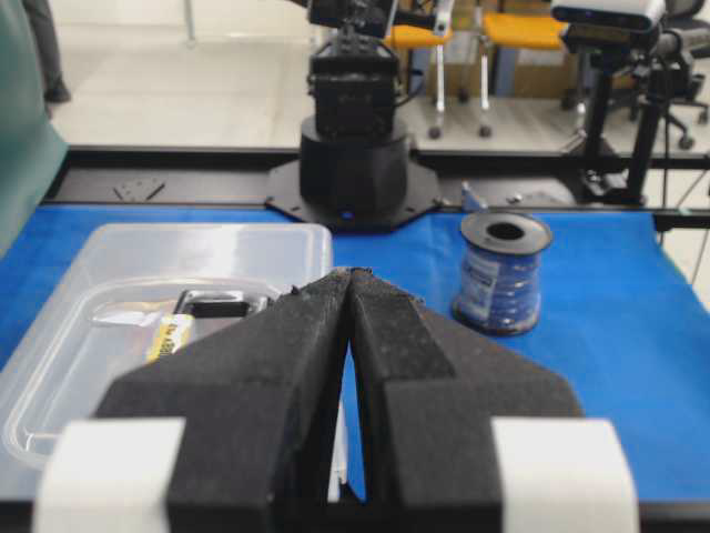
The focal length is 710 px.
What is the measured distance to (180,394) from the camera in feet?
0.208

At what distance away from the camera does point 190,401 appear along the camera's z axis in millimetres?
63

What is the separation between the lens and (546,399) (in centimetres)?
6.2

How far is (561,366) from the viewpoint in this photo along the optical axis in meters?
0.121

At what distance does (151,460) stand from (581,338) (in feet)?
0.258

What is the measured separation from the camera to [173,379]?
66 millimetres

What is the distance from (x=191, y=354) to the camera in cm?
7.5

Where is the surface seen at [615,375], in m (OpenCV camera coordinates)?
(0.039, 0.016, 0.101)

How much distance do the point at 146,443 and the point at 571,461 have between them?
0.034 metres

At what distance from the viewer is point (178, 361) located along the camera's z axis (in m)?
0.072

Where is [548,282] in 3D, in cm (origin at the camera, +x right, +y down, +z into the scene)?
(18.0, 1.8, 61.7)

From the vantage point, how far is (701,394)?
3.56 inches

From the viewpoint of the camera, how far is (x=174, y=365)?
0.071 m

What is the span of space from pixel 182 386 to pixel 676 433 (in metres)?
0.062

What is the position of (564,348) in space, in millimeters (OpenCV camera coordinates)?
(38, 15, 120)
